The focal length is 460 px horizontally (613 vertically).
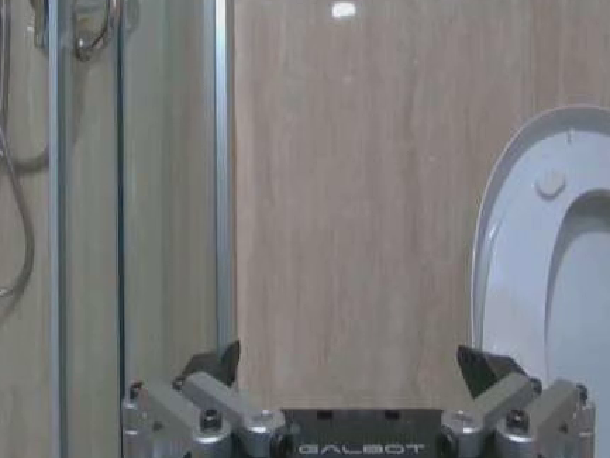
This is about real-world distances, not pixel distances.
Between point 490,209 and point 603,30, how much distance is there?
491mm

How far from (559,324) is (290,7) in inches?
26.38

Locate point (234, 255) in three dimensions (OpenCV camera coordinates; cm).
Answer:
(-14.7, 4.2, 97.7)

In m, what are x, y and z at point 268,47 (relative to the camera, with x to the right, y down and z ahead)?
(-0.076, -0.283, 0.956)

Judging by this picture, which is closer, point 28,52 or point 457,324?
point 457,324

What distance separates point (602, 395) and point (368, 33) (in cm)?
63.2

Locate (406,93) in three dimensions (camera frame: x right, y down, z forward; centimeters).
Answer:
(20.6, -20.6, 92.2)

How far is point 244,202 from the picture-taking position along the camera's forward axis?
3.206ft

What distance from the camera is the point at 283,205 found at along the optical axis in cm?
96.2

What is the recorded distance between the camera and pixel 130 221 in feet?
2.066

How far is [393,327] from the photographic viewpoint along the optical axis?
0.928 meters

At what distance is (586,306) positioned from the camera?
2.033 ft

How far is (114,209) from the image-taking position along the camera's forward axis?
60.6 centimetres

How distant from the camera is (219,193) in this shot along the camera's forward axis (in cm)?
94.2

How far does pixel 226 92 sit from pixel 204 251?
0.242 m

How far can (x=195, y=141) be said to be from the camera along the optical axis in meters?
0.863

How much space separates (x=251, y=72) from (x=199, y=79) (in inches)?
5.07

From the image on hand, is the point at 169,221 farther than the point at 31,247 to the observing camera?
No

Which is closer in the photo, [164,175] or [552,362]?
[552,362]

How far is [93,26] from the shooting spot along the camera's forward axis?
574mm

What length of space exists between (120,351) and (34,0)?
2.165 feet

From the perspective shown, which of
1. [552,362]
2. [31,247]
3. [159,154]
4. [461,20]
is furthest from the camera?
[31,247]

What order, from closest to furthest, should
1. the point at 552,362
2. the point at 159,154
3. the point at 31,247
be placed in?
the point at 552,362, the point at 159,154, the point at 31,247
